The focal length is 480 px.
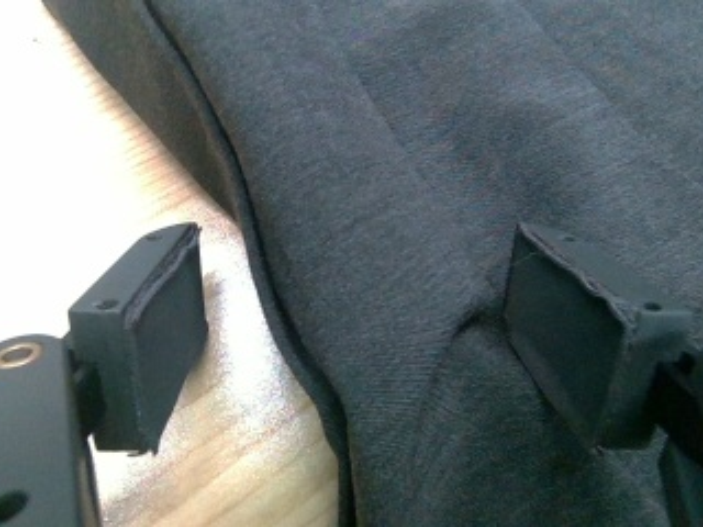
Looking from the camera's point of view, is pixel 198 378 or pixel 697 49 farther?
pixel 697 49

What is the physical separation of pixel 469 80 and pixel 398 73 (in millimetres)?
19

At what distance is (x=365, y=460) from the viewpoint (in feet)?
0.271

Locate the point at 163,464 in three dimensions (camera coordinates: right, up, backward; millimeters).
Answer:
(-38, -41, -95)

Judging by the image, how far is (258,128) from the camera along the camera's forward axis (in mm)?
104

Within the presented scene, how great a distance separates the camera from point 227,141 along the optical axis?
10.7 centimetres

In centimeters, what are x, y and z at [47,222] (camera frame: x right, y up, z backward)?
(-7.4, 1.0, -11.1)

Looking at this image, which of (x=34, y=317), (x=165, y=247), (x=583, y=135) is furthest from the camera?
(x=583, y=135)

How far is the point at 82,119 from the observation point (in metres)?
0.120

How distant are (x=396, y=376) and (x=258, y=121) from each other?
0.062 m

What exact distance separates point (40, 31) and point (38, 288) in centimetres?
8.0

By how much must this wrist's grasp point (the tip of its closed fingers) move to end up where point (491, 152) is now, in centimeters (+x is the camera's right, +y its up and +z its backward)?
(3.2, 3.0, -1.1)

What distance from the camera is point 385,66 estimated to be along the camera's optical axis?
0.440 feet

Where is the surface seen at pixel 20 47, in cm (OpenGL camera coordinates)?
(-9.4, 6.1, -12.9)

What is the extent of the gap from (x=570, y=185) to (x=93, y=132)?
0.119 metres

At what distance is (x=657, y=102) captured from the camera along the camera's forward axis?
0.457 ft

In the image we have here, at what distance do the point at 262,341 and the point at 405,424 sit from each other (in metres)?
0.032

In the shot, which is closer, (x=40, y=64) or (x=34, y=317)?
(x=34, y=317)

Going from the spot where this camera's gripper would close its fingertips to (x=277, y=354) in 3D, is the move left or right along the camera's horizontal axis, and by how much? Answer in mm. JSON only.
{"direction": "left", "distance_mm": 18}

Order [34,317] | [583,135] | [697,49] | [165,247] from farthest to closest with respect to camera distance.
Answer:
[697,49]
[583,135]
[34,317]
[165,247]

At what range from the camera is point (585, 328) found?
7.7cm

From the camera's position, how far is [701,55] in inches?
5.91

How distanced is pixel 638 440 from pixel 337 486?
49mm

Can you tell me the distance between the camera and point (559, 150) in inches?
4.70

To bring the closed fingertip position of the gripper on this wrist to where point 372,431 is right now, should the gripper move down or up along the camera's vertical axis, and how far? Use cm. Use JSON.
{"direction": "down", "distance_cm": 2.8}

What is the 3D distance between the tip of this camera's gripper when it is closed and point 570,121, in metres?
0.067

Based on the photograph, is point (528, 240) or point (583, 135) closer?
point (528, 240)
